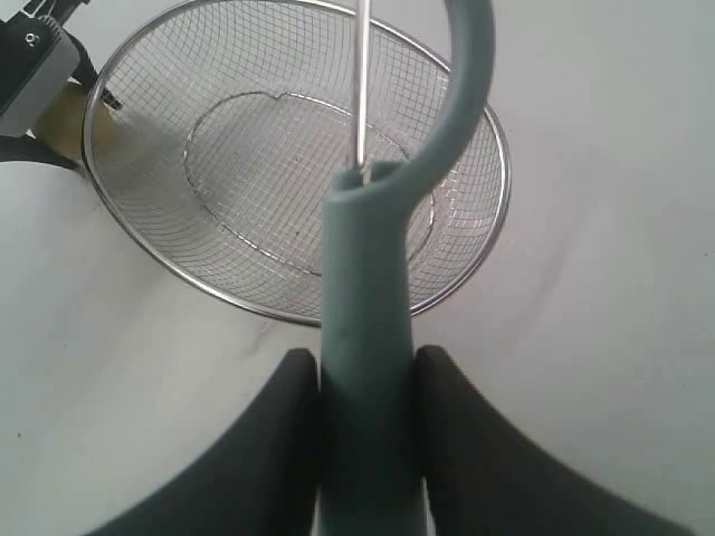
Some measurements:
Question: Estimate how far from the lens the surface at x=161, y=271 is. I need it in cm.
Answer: 41.9 cm

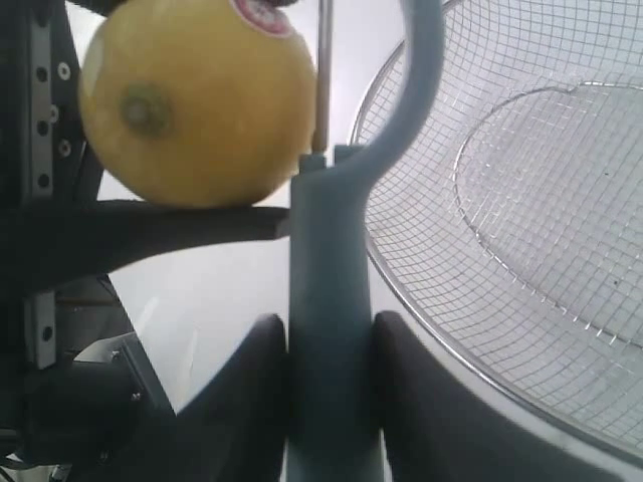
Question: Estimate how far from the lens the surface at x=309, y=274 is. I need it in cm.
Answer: 10.4 cm

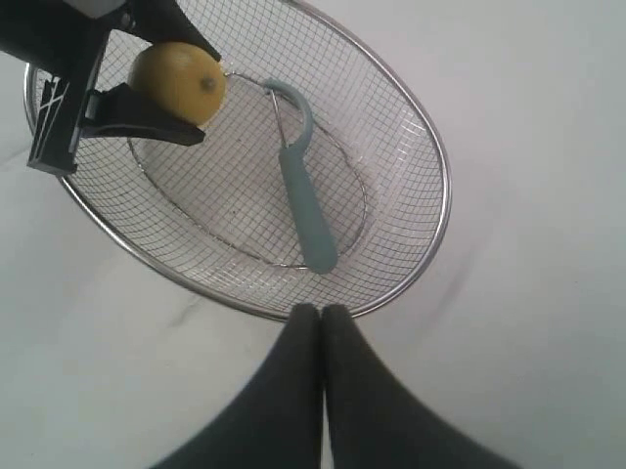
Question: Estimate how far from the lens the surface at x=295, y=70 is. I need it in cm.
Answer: 39.4 cm

